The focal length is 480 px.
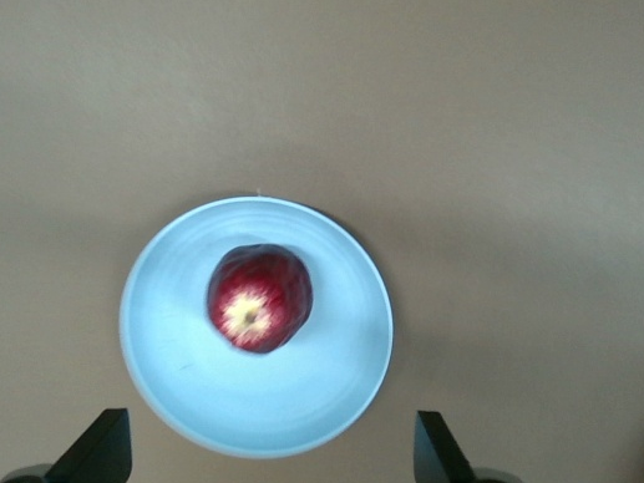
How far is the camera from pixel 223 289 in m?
0.287

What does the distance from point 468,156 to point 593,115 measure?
0.090 metres

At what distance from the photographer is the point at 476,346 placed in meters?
0.377

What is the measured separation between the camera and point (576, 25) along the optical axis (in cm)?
33.8

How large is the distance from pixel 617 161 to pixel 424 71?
0.153m

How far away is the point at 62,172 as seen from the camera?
1.164 ft

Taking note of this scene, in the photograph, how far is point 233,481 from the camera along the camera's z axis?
0.398 metres

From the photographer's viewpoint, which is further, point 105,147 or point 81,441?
point 105,147

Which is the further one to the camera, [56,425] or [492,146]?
[56,425]

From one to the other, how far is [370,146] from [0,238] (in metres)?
0.293

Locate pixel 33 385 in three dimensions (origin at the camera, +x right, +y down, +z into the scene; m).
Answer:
(-0.239, 0.119, 0.384)

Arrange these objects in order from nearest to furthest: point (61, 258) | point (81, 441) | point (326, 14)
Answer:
point (81, 441), point (326, 14), point (61, 258)

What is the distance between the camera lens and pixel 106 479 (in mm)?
128

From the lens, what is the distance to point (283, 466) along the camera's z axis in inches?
15.57

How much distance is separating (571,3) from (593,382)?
280 mm

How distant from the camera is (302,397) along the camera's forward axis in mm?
374

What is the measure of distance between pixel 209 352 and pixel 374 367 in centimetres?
12.8

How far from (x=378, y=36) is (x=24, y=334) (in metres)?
0.356

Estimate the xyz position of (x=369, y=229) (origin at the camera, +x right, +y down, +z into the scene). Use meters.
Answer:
(0.035, -0.009, 0.361)

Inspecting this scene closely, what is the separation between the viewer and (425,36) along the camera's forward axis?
0.339m

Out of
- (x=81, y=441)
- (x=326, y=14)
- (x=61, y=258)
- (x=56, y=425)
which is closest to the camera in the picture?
(x=81, y=441)

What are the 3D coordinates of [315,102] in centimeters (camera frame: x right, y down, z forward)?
(-0.5, -9.8, 34.6)
